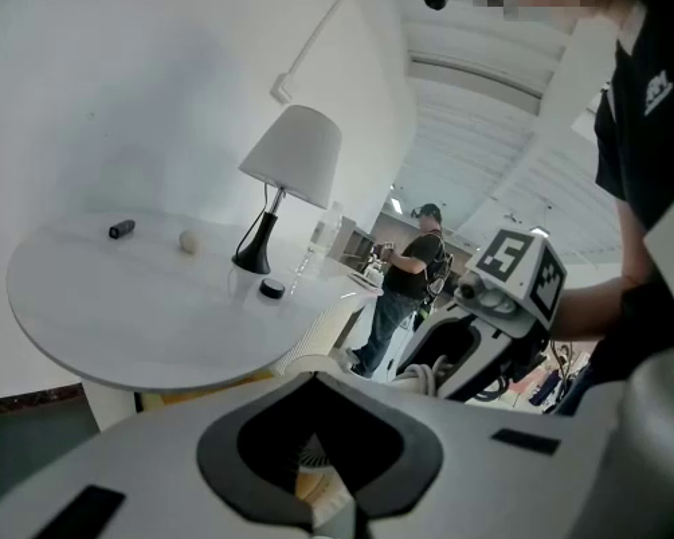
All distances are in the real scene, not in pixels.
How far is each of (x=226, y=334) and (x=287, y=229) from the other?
37.66 inches

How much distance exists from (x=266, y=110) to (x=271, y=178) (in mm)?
550

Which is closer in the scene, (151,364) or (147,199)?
(151,364)

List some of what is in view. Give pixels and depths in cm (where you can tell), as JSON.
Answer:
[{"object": "person", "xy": [410, 274]}, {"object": "table", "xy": [141, 321], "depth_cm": 15.9}]

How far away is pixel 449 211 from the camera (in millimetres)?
4258

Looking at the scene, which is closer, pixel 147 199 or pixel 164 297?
pixel 164 297

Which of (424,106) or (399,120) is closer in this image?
(399,120)

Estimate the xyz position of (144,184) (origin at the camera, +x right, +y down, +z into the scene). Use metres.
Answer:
(-0.548, -0.254, 0.412)

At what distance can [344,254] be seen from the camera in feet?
5.714

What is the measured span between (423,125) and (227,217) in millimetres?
2707

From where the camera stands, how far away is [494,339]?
0.162 meters

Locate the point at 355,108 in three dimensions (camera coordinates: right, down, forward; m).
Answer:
(0.133, -0.990, 1.070)

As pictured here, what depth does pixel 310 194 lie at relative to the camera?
379 mm

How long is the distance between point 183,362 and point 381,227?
5657 millimetres

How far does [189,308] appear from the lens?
226 mm

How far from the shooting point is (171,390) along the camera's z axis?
0.398 feet

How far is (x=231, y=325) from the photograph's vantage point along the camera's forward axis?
0.242 metres

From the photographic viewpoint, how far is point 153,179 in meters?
0.431
